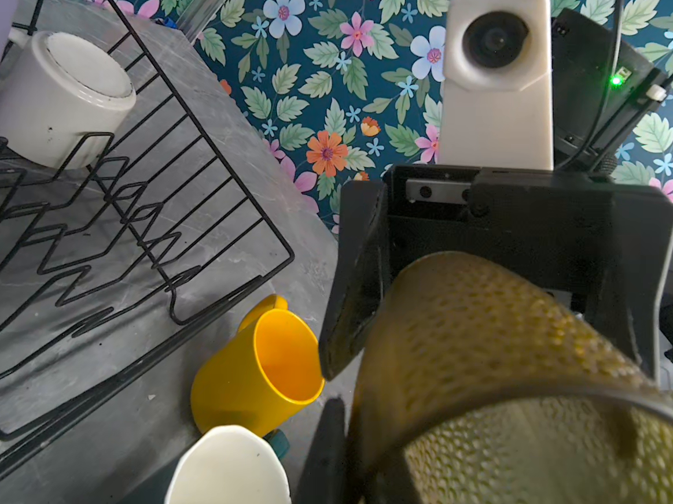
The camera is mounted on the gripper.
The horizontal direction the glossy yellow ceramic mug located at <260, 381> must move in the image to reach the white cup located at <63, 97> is left.
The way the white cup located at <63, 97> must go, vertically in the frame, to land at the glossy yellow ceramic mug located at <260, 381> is down.
